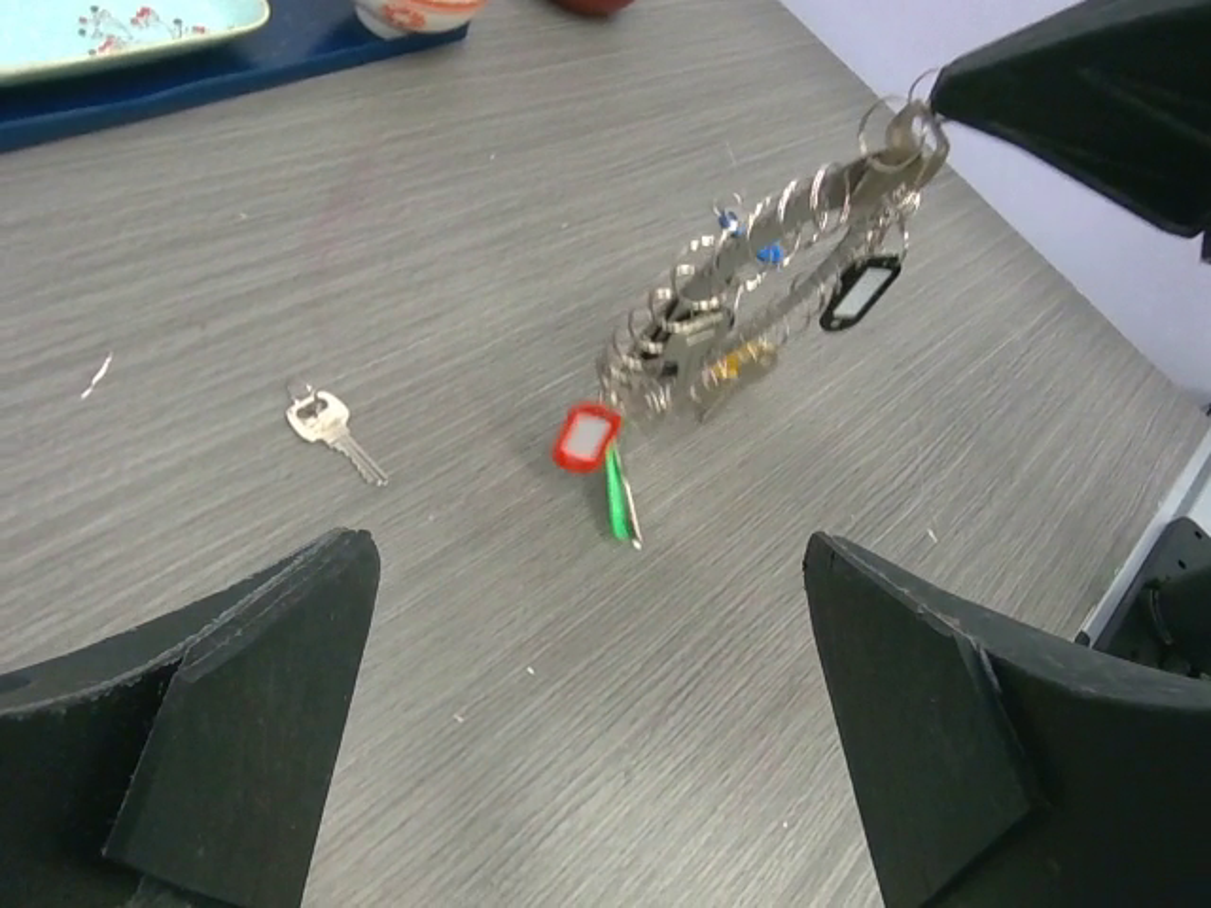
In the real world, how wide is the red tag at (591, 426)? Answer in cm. 2.2 cm
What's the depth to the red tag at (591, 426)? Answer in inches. 12.4 in
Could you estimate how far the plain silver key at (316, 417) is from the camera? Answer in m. 0.323 m
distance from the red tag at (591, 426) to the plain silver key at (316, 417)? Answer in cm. 12.0 cm
